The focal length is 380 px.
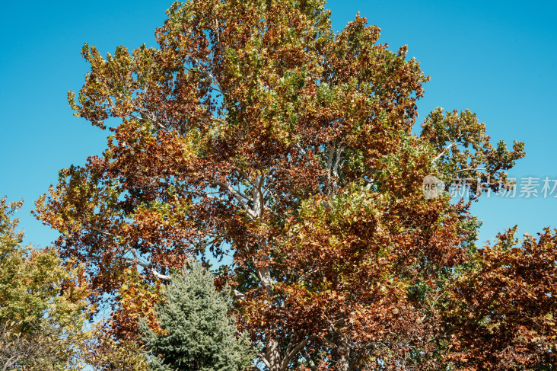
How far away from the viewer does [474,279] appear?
526 inches

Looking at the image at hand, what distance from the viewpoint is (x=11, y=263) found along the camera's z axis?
24738 millimetres

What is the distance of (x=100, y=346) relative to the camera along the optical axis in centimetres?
1338

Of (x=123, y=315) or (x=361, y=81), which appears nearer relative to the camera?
(x=123, y=315)

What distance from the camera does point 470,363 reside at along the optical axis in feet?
43.5

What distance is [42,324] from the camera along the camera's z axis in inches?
653

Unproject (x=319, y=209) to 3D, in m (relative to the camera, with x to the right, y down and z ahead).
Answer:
(1.47, 0.86, 13.44)

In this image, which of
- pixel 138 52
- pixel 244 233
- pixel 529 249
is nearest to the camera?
pixel 529 249

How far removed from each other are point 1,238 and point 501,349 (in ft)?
93.3

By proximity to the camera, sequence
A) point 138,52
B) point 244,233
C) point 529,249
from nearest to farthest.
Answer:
point 529,249, point 244,233, point 138,52

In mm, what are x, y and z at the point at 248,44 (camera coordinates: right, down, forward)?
(-1388, -6520, 17733)

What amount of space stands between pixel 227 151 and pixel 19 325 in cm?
1580

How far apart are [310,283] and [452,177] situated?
1002cm

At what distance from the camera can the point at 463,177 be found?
797 inches

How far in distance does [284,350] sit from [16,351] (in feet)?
33.8

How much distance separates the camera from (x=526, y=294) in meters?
12.3

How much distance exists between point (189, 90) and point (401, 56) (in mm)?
11391

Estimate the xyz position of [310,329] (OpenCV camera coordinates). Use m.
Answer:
(1.09, 4.83, 12.77)

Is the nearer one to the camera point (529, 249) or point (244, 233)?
point (529, 249)

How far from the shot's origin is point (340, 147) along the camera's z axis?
18.7 m

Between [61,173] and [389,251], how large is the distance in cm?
1555

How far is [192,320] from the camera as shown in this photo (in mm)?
12273

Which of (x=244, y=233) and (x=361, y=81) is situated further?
(x=361, y=81)
